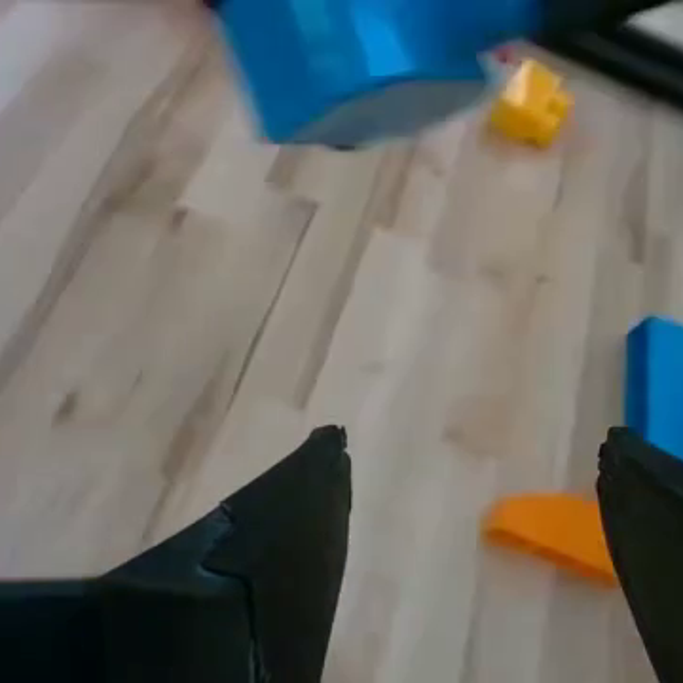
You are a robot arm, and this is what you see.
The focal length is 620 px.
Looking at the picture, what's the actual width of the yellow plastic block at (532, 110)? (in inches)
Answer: The yellow plastic block at (532, 110) measures 2.3 inches across.
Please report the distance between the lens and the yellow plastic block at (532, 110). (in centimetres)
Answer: Seen from the camera, the yellow plastic block at (532, 110) lies at a depth of 51.7 centimetres.
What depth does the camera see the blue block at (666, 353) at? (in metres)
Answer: From the viewpoint of this photo, the blue block at (666, 353) is 0.444 metres away.
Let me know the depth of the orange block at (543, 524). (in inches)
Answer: The range from the camera to the orange block at (543, 524) is 14.4 inches.
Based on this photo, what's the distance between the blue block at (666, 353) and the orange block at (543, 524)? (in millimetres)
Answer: Measured point to point, the blue block at (666, 353) and the orange block at (543, 524) are 166 millimetres apart.
